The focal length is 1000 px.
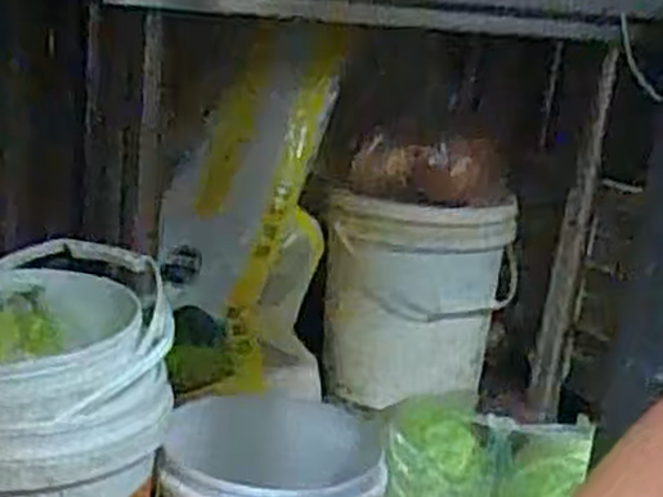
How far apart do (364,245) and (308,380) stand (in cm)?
21.1

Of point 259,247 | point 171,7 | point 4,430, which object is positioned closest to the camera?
point 4,430

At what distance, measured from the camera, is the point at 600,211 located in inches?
62.44

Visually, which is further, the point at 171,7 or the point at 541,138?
the point at 541,138

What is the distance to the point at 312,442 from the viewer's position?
125.6 cm

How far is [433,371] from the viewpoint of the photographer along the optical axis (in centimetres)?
151.1

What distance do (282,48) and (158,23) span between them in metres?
0.164

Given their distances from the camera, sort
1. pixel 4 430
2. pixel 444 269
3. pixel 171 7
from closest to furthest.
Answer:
pixel 4 430 → pixel 171 7 → pixel 444 269

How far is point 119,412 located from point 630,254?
3.237ft

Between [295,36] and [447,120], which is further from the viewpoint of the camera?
[447,120]

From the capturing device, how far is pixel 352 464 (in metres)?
1.258

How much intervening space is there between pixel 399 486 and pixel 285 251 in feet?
1.180

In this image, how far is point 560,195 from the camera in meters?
1.629

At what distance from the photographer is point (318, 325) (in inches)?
56.39

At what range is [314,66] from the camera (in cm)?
130.1

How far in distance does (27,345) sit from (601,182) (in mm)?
952

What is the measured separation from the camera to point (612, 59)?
57.77 inches

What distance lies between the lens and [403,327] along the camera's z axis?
147.6 cm

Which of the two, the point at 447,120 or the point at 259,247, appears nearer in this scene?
the point at 259,247

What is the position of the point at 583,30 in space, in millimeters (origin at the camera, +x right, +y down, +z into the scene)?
(340, -294, 1398)

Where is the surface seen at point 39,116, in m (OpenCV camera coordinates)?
(-0.365, -0.165, 1.238)

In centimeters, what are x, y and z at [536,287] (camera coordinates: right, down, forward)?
(33.7, 6.7, 167.6)

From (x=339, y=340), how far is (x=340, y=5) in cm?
48.5
